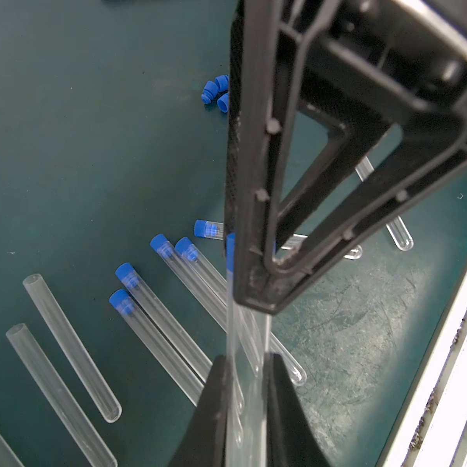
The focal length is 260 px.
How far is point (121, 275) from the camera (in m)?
0.243
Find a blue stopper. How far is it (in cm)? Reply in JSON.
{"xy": [122, 302], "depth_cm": 23.5}
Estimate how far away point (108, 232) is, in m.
0.262
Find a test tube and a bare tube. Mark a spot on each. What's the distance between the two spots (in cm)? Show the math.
Test tube: pixel (54, 390), depth: about 22.5 cm
Bare tube: pixel (34, 283), depth: about 25.2 cm
Offset across the image: about 9.0 cm
Depth offset = 25.2 - 22.5 = 2.7 cm
Total distance = sqrt(offset across the image^2 + depth offset^2) = sqrt(9.0^2 + 2.7^2) = 9.4 cm
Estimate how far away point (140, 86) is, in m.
0.310
